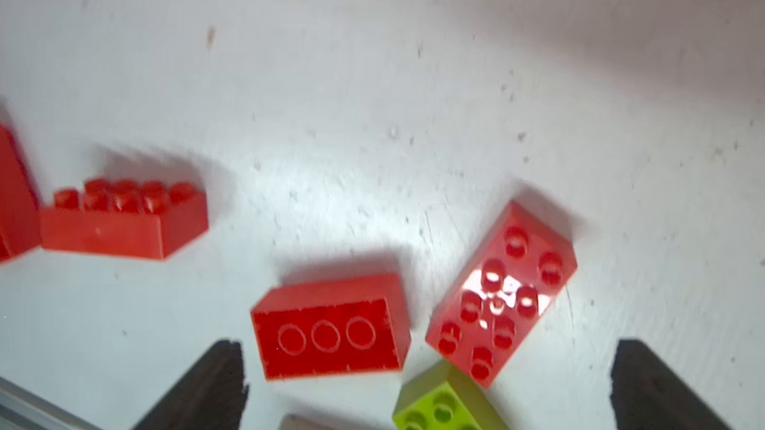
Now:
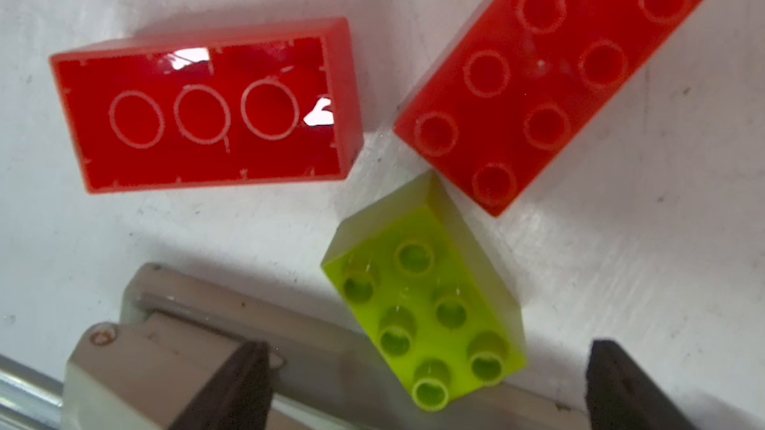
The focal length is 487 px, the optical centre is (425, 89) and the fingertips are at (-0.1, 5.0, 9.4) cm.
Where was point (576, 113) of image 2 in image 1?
[519, 330]
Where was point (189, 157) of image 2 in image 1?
[319, 359]
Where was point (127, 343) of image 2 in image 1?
out of view
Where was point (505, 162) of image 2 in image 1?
[485, 359]
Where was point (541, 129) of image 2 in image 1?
[501, 340]
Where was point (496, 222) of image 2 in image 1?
[493, 384]
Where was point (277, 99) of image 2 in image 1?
[364, 327]
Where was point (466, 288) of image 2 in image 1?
out of view
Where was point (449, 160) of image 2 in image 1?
[456, 358]
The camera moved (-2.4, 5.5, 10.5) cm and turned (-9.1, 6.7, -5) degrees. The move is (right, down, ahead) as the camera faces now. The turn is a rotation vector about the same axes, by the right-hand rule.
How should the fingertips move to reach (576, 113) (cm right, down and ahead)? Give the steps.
Same point in image 1: (519, 330)
Lens distortion: small
With the camera's turn undone = (519, 330) rotated by (9.1, -6.7, 5) degrees = (441, 242)
Disparity in x = 441 - 576 = -135 px
Pixels from centre = 441 - 425 = 16 px
Depth = (focal length * move right - pixels from centre * move ahead) / disparity = (487 * (-2.4) - 16 * 10.5) / (-135) = (-1168.8 - 168) / (-135) = -1336.8 / (-135) = 9.9 cm
Right of the camera = (x - centre x) * depth / focal length = (576 - 425) * 9.9 / 487 = 3.1 cm
Down from the camera = (y - centre y) * depth / focal length = (113 - 89) * 9.9 / 487 = 0.5 cm
From the fingertips = (right, down, depth) - fingertips = (3.1, 0.5, 9.9) - (-0.1, 5.0, 9.4) = (3.2, -4.5, 0.5) cm
Is that point where the fingertips would close? no
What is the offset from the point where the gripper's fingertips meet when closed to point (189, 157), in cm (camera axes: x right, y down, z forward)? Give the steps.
Same point in image 1: (319, 359)
Lens distortion: small, but non-square pixels can throw off triangulation
Estimated depth: about 11.2 cm
Right of the camera = (x - centre x) * depth / focal length = (189 - 425) * 11.2 / 487 = -5.4 cm
Down from the camera = (y - centre y) * depth / focal length = (157 - 89) * 11.2 / 487 = 1.6 cm
From the fingertips = (right, down, depth) - fingertips = (-5.4, 1.6, 11.2) - (-0.1, 5.0, 9.4) = (-5.3, -3.4, 1.8) cm
Is that point where the fingertips would close? no
